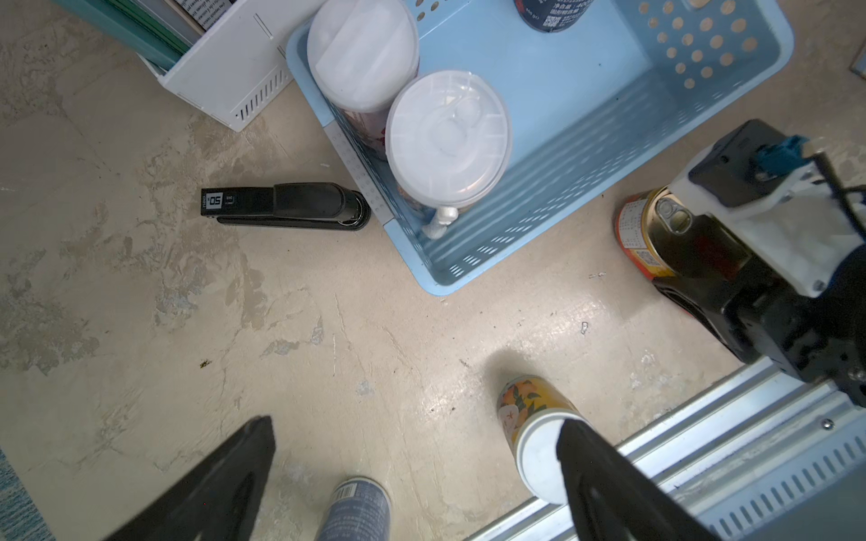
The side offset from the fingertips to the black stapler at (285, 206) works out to 4 inches left.
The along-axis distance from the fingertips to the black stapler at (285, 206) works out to 7 inches.
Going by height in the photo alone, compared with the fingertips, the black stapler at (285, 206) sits higher.
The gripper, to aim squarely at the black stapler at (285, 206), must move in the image up.
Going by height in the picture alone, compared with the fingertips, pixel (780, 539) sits lower.
